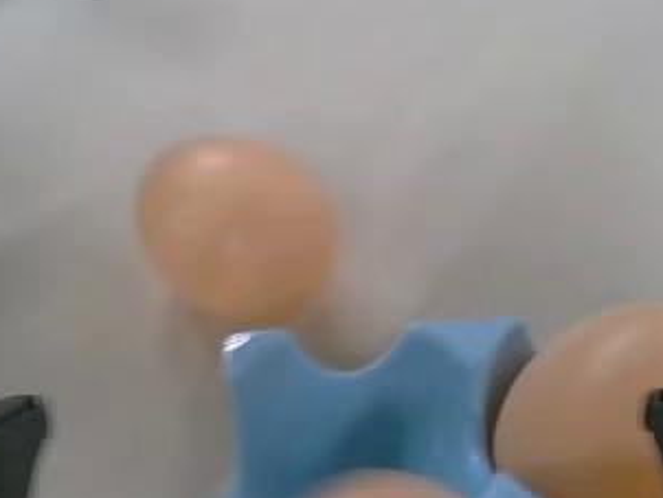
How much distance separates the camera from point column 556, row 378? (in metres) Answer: 0.160 meters
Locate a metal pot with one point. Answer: There isn't a metal pot in this view.
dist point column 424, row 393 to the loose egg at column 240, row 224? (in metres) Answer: 0.053 meters
